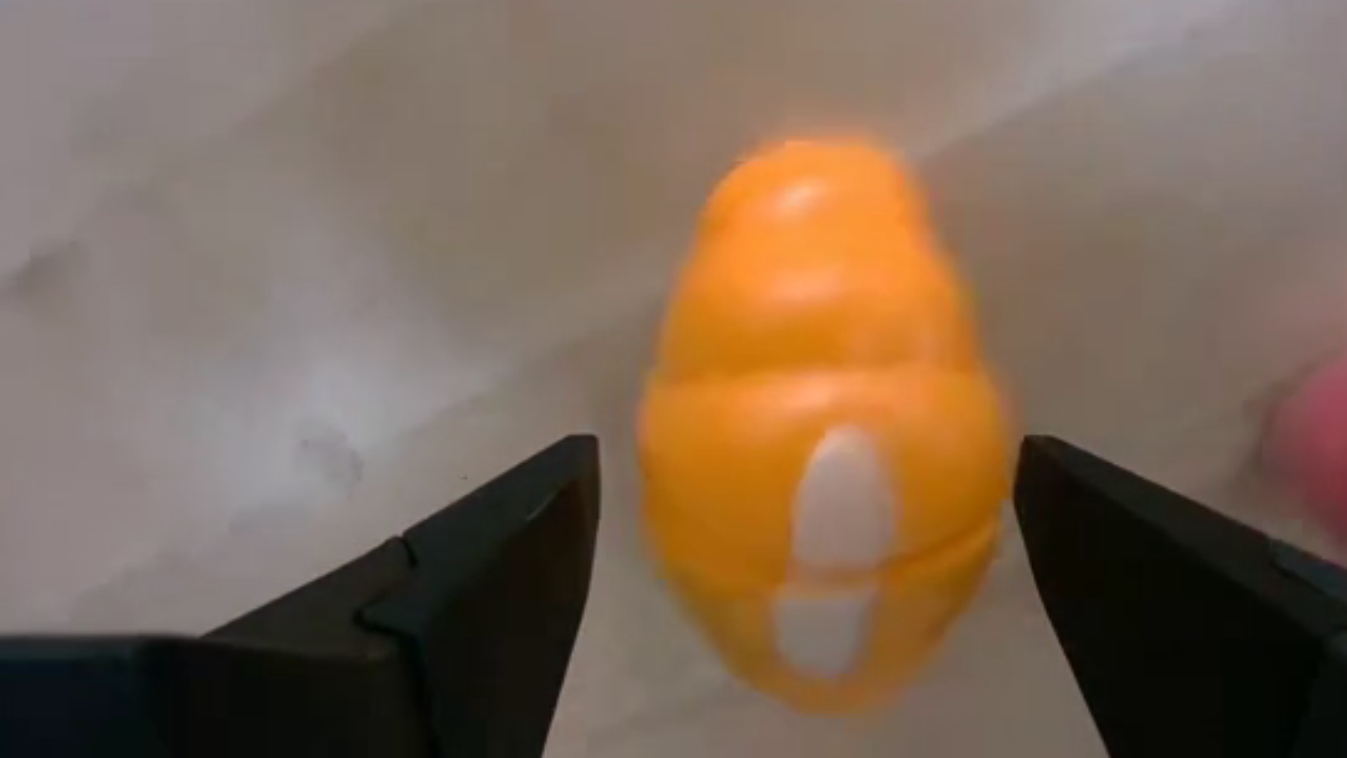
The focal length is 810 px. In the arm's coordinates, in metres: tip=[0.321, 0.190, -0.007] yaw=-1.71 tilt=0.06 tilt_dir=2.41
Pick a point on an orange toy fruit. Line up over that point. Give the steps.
Orange toy fruit: pixel (826, 428)
Spot straight below the gripper: (825, 478)
Error right in the image: about -0.002 m
Error up in the image: about 0.020 m
Image right, in the arm's axes = (cos(yaw), sin(yaw)) = (cos(-1.71), sin(-1.71)) = (-0.139, -0.990)
Image up, in the arm's axes = (-sin(yaw), cos(yaw)) = (0.990, -0.139)
Move = error right * image right + error up * image up = -0.002 * (-0.139, -0.990) + 0.020 * (0.990, -0.139) = (0.020, -0.001) m
Goal = tip + move = (0.321, 0.190) + (0.020, -0.001) = (0.341, 0.189) m
Distance to move = sqrt(0.020^2 + (-0.001)^2) = 0.02002 m
Lined up to begin with (within 0.02 m)? 0.02002 >= 0.02, so no
